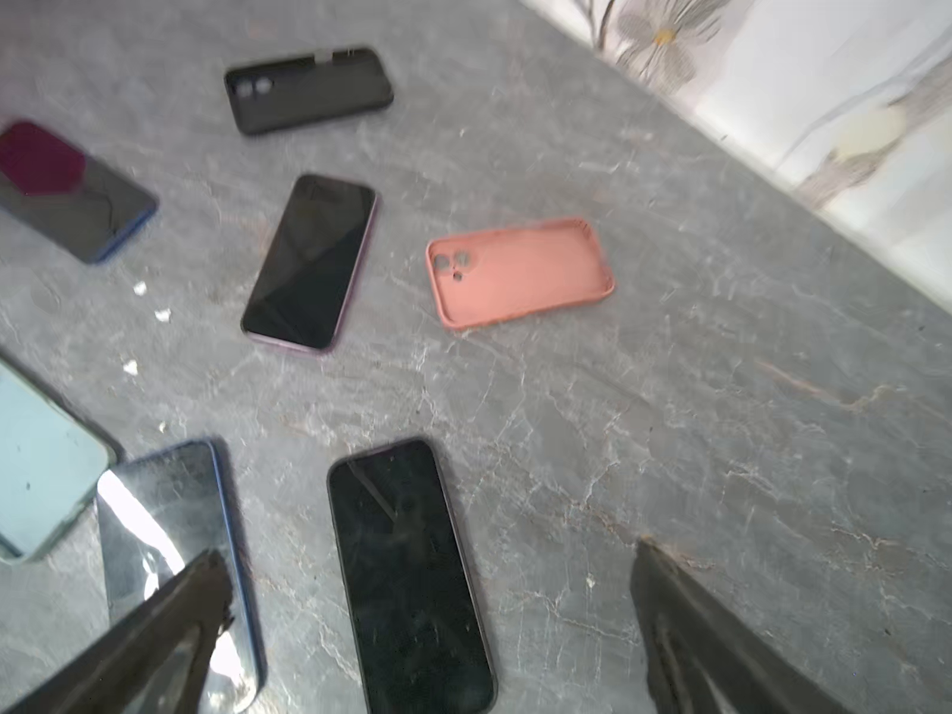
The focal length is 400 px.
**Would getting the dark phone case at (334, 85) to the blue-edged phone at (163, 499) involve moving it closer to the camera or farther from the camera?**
Closer

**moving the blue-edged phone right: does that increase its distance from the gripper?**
No

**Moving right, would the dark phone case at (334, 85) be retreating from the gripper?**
No

